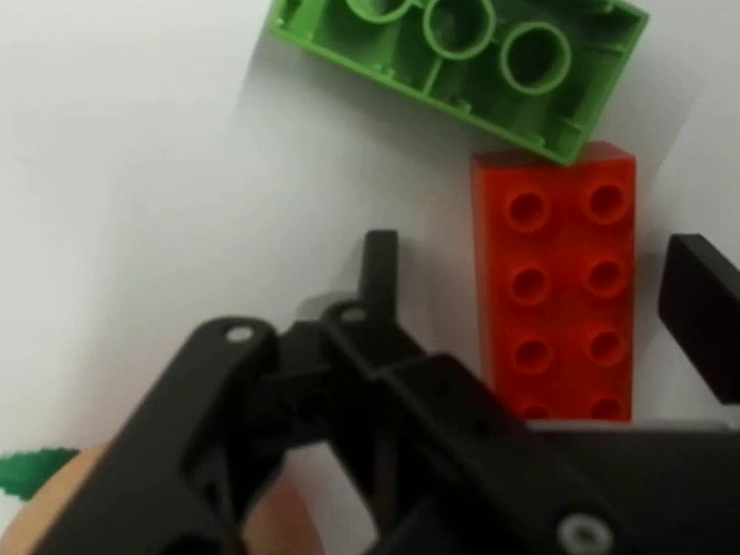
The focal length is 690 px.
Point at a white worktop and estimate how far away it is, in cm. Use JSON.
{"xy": [83, 175], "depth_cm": 16.0}
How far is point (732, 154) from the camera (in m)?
0.17
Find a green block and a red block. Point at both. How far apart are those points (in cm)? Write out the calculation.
Green block: pixel (459, 22), depth: about 13.5 cm
Red block: pixel (564, 315), depth: about 15.2 cm
Gap across the image: about 6.4 cm
Depth gap = 15.2 - 13.5 = 1.7 cm
Total distance = sqrt(gap across the image^2 + depth gap^2) = sqrt(6.4^2 + 1.7^2) = 6.6 cm
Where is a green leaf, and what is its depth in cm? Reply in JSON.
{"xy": [25, 472], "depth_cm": 17.6}
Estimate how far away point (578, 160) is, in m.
0.14
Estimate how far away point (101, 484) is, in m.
0.08
